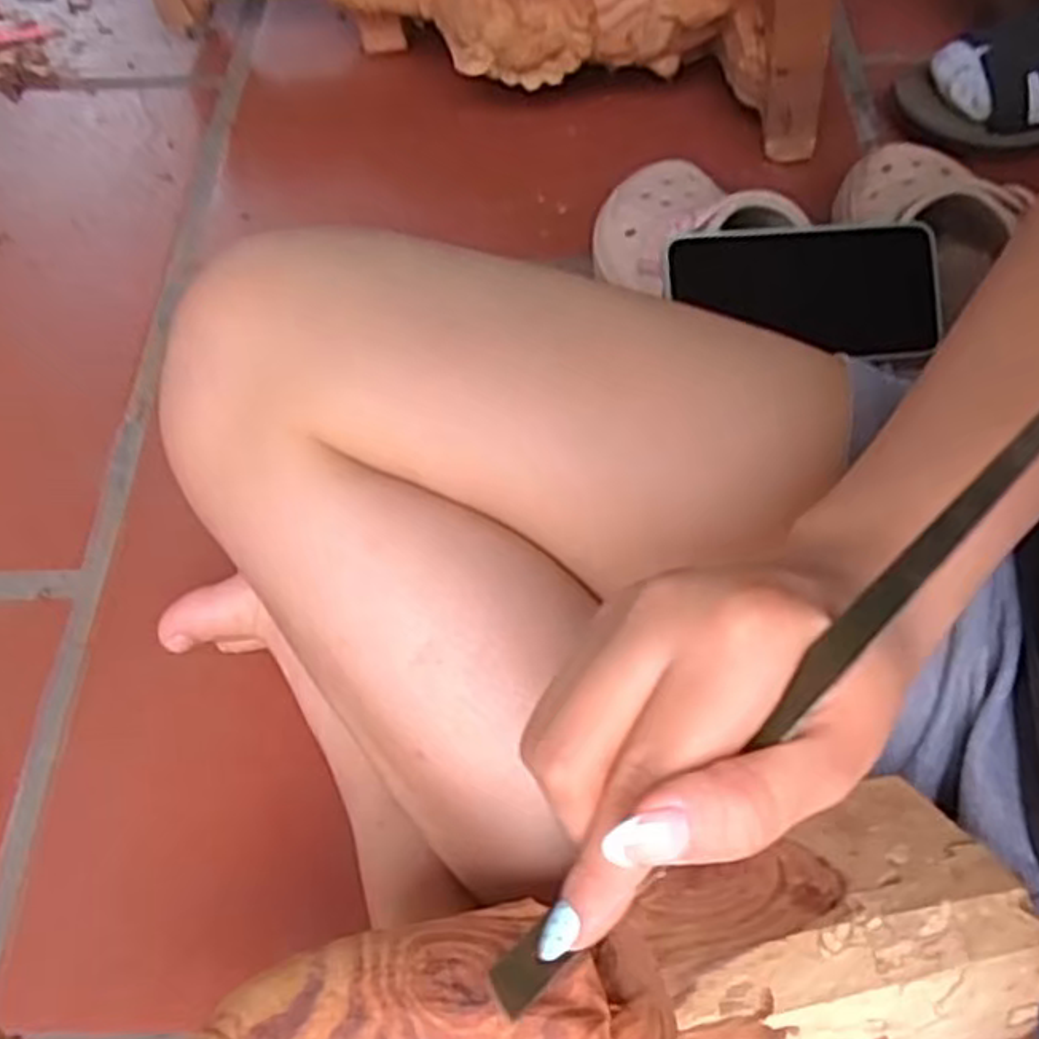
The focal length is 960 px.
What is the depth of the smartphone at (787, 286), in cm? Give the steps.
Opposite edges: (669, 298), (938, 292)
Physical span parallel to the image plane ≈ 15.9 cm
Apparent span = √((938 - 669)² + (298 - 292)²) = 269 px
Depth = focal length · physical span / apparent span = 960 · 15.9 / 269 = 56.7 cm
